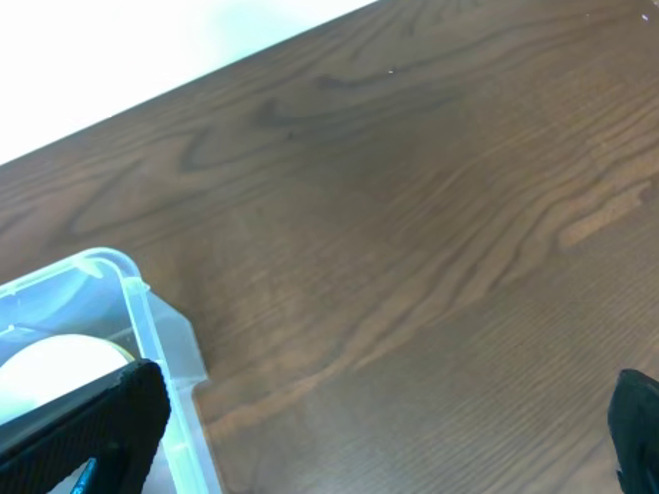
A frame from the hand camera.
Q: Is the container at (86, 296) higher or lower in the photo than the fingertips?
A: higher
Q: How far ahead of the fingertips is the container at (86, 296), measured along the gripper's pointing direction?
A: 20 cm
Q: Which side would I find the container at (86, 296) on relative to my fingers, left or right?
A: left
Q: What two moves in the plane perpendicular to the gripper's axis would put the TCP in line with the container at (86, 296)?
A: left: 21 cm, then down: 10 cm
